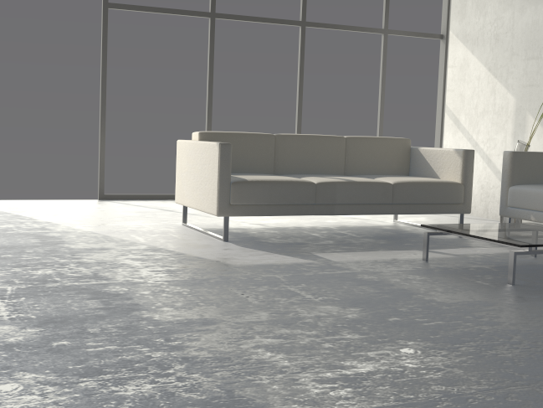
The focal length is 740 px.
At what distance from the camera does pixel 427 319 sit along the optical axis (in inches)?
109

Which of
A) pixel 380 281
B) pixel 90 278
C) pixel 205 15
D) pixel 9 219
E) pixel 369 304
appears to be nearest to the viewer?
pixel 369 304

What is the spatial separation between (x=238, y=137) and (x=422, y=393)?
3279 millimetres

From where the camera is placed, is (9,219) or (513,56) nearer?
(9,219)

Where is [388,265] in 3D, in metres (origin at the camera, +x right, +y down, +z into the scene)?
(0.60, 0.32, 3.87)

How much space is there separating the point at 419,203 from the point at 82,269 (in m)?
2.48

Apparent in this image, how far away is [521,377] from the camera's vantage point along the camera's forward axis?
7.04 feet

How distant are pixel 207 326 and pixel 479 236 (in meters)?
1.73

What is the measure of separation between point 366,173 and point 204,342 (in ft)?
11.1

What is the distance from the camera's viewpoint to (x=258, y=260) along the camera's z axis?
383cm

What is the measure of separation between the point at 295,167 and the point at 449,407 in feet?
11.4

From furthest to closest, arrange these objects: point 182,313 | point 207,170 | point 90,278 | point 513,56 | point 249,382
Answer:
point 513,56, point 207,170, point 90,278, point 182,313, point 249,382

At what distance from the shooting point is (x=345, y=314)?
277cm

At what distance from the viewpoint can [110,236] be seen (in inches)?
175

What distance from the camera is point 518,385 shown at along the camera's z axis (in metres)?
2.07

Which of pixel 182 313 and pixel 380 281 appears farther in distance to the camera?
pixel 380 281

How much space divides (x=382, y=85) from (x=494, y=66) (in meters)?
1.62

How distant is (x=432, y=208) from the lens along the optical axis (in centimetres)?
507

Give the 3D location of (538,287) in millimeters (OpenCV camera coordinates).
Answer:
(1203, 378, 3475)

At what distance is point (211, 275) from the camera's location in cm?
340

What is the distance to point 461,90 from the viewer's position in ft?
22.1

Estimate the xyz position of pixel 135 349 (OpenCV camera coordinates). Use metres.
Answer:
(-0.41, 0.43, 2.20)

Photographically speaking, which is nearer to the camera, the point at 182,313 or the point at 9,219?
the point at 182,313
